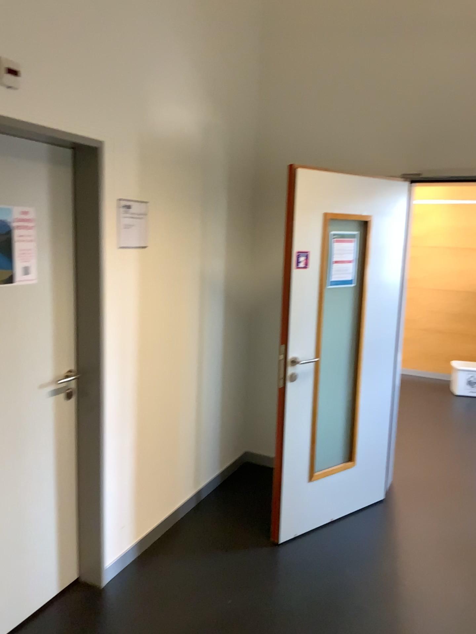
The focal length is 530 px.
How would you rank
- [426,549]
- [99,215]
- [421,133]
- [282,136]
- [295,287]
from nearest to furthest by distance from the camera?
1. [99,215]
2. [295,287]
3. [426,549]
4. [421,133]
5. [282,136]

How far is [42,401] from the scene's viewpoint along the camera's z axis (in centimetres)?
222

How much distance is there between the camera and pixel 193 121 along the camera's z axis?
2.86m

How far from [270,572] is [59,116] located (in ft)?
7.47

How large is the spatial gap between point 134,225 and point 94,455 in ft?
3.53

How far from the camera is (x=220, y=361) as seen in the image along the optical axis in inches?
136

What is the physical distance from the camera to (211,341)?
3.29m

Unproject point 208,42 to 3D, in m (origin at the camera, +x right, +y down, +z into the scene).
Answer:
(-0.16, -1.48, 2.91)

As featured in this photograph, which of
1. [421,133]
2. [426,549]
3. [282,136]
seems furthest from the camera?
[282,136]

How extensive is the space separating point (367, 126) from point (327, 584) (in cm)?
258

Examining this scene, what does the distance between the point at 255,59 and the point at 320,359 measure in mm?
2026

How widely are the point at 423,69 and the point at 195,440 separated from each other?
258cm

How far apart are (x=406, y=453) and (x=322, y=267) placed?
207 centimetres

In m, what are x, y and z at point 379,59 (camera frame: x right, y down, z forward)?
(0.86, -1.51, 3.18)

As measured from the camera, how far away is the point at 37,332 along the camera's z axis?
2152mm

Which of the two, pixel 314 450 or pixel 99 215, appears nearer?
pixel 99 215

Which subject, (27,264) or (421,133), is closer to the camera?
(27,264)

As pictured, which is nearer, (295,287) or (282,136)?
(295,287)

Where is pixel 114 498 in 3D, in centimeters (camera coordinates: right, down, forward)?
(-59, 89, 252)

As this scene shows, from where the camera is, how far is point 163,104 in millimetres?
2588

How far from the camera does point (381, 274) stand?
10.1 ft

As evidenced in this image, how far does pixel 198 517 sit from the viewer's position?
3.08 meters

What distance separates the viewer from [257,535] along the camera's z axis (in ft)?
9.64
